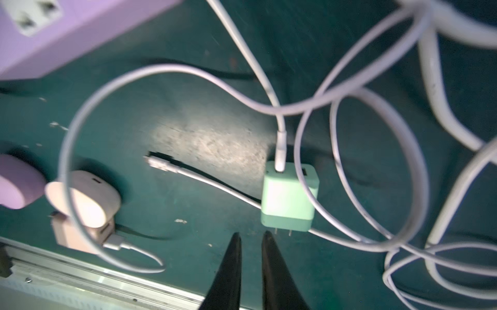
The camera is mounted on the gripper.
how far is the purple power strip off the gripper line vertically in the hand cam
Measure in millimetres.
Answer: Shift 103 mm up to line up.
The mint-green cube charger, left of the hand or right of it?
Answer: The mint-green cube charger? right.
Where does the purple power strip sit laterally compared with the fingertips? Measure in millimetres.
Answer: My estimate is 97 mm to the left.
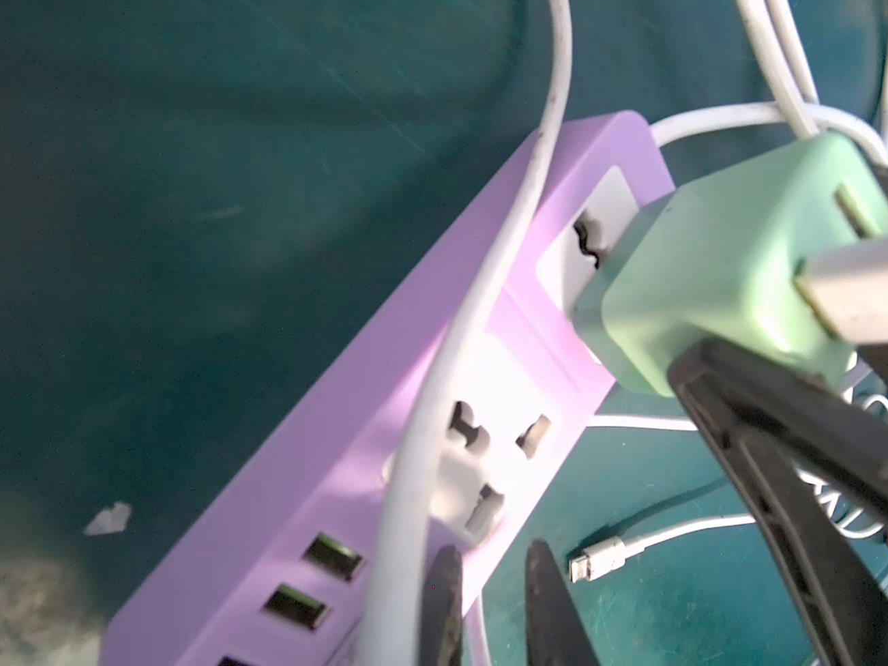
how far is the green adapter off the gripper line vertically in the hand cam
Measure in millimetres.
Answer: Shift 51 mm up to line up.
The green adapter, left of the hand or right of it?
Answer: The green adapter? right.
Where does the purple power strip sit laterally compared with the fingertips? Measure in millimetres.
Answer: My estimate is 33 mm to the left.
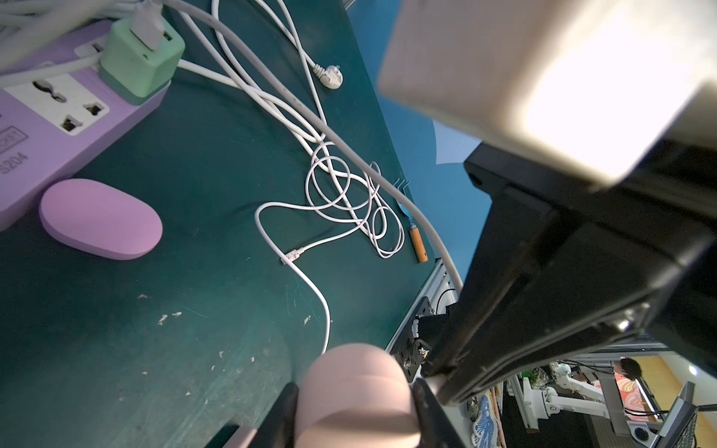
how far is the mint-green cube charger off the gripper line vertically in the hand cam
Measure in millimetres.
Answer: Shift 109 mm up to line up.
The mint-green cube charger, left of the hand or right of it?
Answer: The mint-green cube charger? left.
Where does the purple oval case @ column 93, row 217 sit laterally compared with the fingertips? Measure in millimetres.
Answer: My estimate is 161 mm to the left.
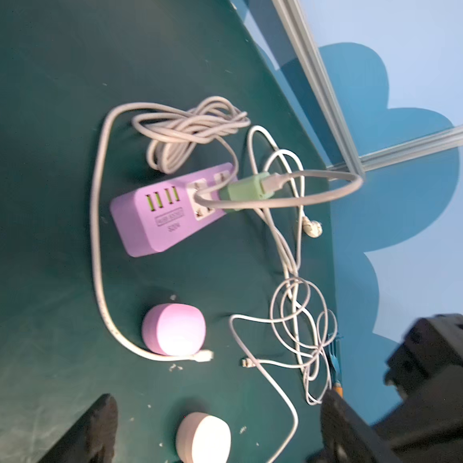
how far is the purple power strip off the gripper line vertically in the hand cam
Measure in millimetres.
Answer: Shift 11 mm up to line up.
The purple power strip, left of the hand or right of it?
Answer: The purple power strip? left.
